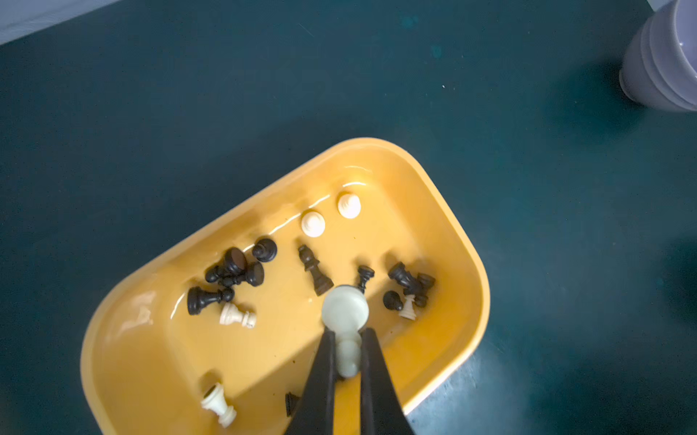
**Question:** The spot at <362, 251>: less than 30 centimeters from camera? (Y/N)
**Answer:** Y.

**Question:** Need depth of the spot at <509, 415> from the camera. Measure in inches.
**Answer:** 8.8 inches.

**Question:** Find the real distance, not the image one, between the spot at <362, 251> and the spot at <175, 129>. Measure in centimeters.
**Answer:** 20.0 centimeters.

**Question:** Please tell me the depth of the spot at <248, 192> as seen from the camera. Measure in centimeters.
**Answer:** 22.2 centimeters.

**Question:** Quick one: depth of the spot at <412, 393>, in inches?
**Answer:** 6.4 inches.

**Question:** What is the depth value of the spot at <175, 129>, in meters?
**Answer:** 0.222 meters.

